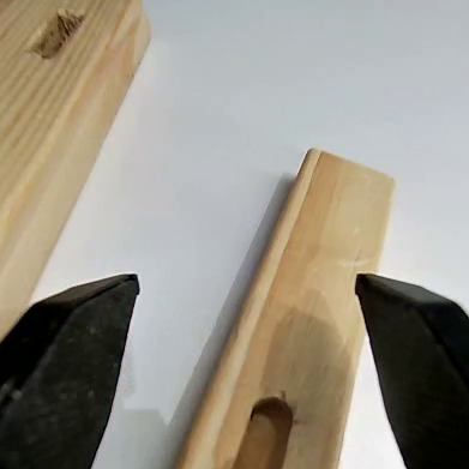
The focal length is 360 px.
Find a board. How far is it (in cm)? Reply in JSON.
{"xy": [259, 458], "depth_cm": 9.2}
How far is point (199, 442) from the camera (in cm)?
9.2
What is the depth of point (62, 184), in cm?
13.3
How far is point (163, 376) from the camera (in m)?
0.113
